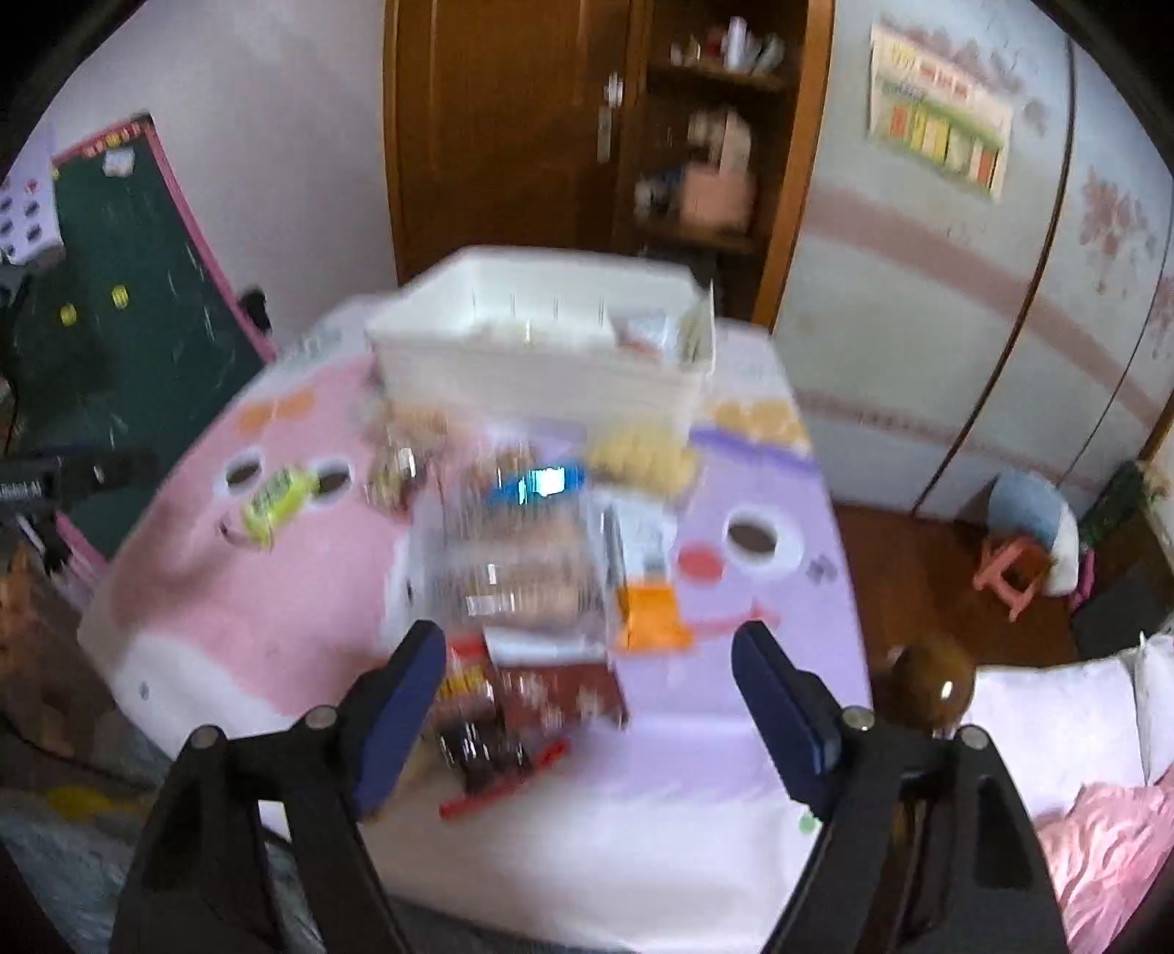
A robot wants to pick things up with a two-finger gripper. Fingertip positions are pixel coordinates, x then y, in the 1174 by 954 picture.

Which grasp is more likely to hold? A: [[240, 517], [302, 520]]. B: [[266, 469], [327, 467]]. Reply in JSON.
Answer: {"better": "A", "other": "misses"}

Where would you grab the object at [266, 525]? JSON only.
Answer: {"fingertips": [[258, 487], [314, 517]]}

